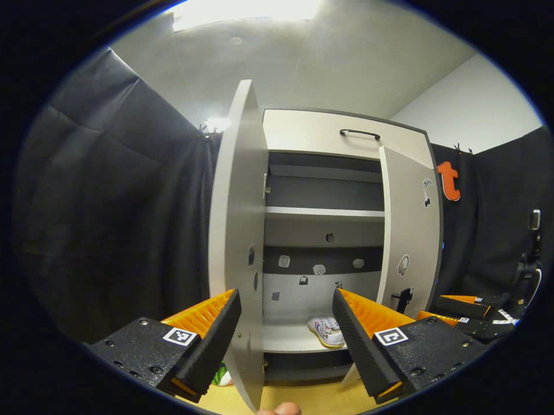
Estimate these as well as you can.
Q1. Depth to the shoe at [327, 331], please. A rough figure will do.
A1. 0.40 m.

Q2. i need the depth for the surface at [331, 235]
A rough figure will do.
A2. 0.63 m.

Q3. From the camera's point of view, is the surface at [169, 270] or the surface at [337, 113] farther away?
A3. The surface at [169, 270].

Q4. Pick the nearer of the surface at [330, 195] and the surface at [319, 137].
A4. The surface at [319, 137].

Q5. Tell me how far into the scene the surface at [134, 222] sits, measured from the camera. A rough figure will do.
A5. 0.47 m.

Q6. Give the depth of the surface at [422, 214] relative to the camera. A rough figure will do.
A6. 0.31 m.

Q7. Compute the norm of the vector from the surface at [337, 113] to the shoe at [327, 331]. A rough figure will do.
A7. 0.69 m.

